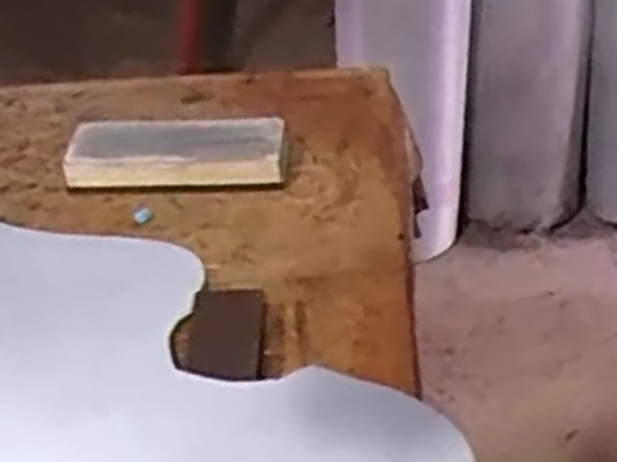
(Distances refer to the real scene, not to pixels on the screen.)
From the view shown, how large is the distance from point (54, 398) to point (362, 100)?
1.504ft

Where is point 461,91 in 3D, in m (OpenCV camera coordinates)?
(0.275, -0.251, 1.854)

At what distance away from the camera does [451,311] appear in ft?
6.12

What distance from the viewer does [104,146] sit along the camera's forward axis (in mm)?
839

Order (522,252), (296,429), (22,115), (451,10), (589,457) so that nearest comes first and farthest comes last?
(296,429) → (22,115) → (589,457) → (451,10) → (522,252)

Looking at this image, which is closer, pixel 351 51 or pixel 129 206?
pixel 129 206

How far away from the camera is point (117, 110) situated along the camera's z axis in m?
0.95

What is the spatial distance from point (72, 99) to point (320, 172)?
10.22 inches

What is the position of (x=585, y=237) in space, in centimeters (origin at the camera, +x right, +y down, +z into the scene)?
(53.6, 1.3, 199.5)

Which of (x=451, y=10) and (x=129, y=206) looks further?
(x=451, y=10)

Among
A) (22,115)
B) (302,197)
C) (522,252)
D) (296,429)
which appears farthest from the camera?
(522,252)

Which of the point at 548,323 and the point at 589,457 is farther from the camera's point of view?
the point at 548,323

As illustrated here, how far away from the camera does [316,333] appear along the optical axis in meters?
0.69

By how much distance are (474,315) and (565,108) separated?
419 mm

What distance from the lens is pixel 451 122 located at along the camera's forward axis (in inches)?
74.18

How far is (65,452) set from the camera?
0.59 metres

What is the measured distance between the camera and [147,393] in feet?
2.07

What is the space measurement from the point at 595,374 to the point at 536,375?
0.10 meters

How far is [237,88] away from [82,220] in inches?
7.78

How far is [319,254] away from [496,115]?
1206mm

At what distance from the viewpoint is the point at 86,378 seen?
0.66 m

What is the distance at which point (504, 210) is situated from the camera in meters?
1.97

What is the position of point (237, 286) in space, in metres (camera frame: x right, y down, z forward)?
(-0.052, 0.040, 0.733)
